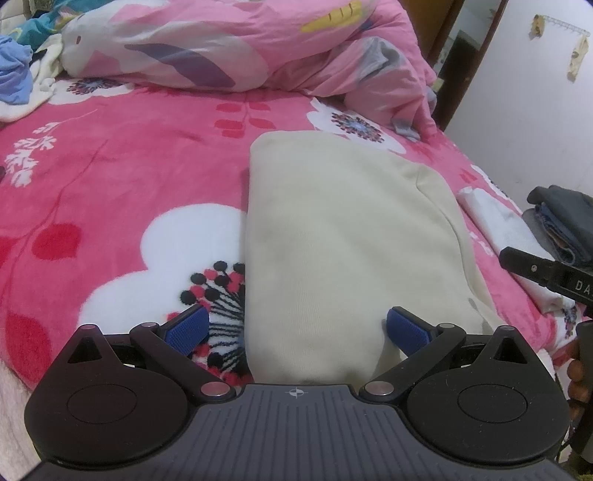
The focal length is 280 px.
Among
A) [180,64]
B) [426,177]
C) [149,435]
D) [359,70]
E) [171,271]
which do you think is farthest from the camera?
[359,70]

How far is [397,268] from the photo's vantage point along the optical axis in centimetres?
18.2

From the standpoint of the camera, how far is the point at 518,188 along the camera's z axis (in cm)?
120.7

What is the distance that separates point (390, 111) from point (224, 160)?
50.4cm

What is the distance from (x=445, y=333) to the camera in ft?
0.281

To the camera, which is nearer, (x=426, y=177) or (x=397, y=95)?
(x=426, y=177)

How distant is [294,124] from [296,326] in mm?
416

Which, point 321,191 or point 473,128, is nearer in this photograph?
point 321,191

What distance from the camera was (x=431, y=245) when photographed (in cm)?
21.1

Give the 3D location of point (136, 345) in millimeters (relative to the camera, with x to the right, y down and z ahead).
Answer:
(-54, 34, 77)

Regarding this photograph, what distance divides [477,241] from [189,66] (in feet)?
1.821

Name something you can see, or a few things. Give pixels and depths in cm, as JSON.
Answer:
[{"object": "pink flowered bedspread", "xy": [122, 163], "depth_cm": 23.1}, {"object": "cream garment", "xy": [345, 236], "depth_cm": 17.8}]

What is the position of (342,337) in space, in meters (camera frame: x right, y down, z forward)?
(0.022, 0.046, 0.127)

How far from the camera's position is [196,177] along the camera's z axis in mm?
253

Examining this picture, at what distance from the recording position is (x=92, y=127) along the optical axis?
266 mm

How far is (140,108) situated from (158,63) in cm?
12.4

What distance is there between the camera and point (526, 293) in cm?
29.6

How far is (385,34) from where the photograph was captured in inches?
24.55
